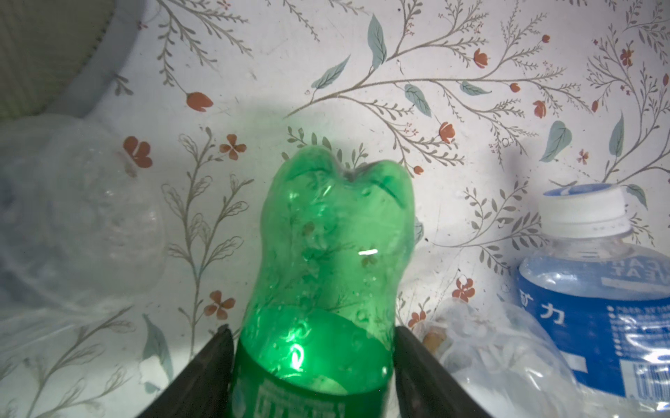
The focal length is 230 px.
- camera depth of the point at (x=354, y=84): 13.2 centimetres
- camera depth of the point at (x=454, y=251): 14.1 centimetres
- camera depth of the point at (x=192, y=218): 11.5 centimetres
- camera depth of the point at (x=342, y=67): 13.1 centimetres
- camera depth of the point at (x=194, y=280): 11.5 centimetres
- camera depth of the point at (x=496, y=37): 14.9 centimetres
